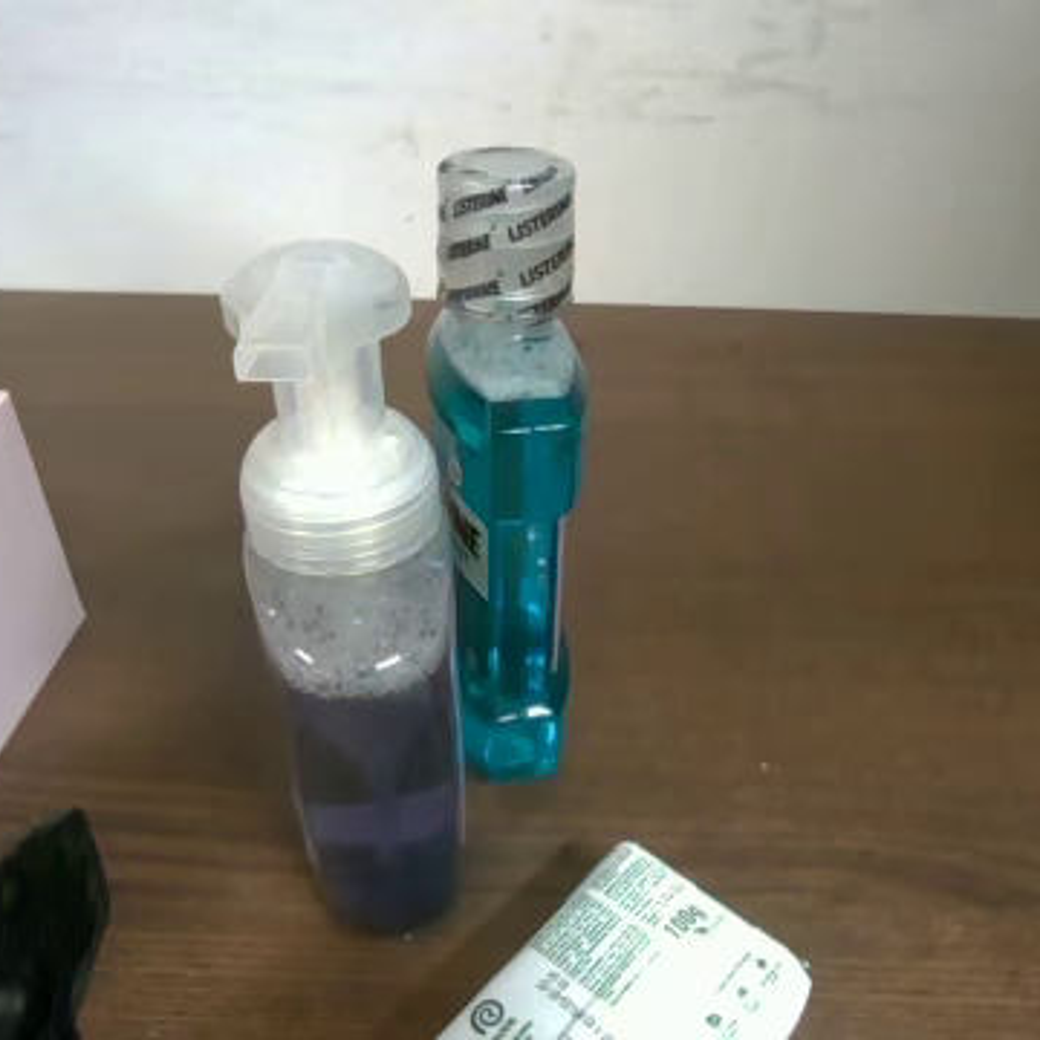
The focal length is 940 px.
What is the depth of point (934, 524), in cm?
41.0
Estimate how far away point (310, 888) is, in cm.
25.6
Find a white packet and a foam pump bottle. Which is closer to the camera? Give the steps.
White packet: at (645, 966), depth ≈ 20.7 cm
Foam pump bottle: at (348, 567), depth ≈ 18.6 cm
Comparison: 18.6 < 20.7
Answer: foam pump bottle
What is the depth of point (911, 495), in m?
0.427
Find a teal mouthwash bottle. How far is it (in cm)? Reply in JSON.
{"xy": [509, 400], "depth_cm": 21.1}
